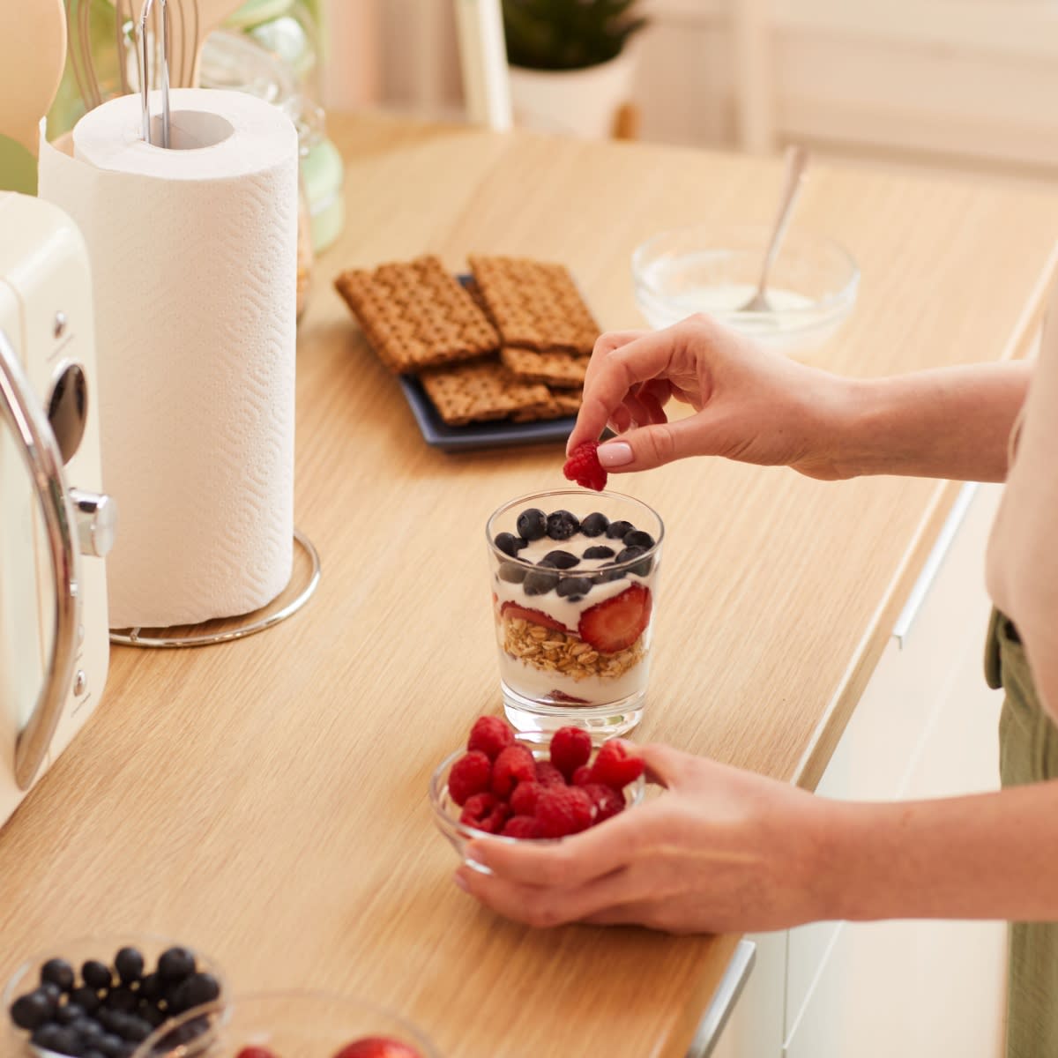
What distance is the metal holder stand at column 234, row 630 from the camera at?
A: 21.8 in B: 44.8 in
B
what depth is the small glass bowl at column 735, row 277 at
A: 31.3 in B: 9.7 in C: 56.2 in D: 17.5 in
C
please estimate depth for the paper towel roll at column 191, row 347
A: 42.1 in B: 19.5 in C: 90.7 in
A
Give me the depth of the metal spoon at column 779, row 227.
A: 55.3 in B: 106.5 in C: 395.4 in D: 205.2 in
A
